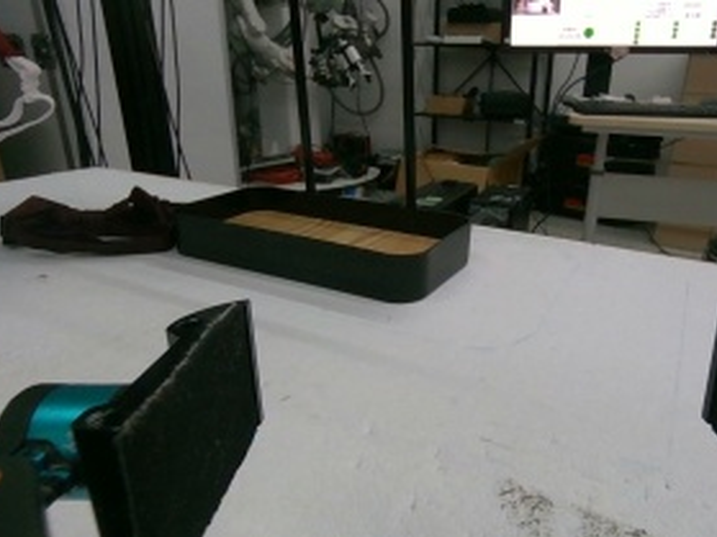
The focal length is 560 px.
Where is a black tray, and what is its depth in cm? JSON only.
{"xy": [376, 276], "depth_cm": 32.2}
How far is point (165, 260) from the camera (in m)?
0.379
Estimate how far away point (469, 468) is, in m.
0.197
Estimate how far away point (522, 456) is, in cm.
20.4
